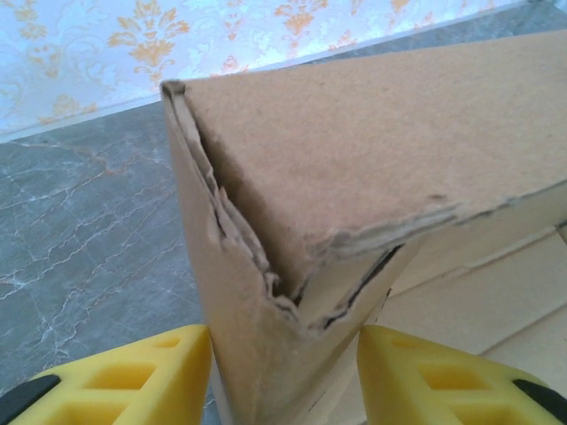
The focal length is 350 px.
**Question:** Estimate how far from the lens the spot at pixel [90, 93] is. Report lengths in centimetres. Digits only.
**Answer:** 26.1

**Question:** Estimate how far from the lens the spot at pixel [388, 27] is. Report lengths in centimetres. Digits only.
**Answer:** 40.5

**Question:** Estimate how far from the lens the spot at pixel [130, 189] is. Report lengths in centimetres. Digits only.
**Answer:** 22.5

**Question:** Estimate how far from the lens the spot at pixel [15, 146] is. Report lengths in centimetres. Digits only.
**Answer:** 22.8

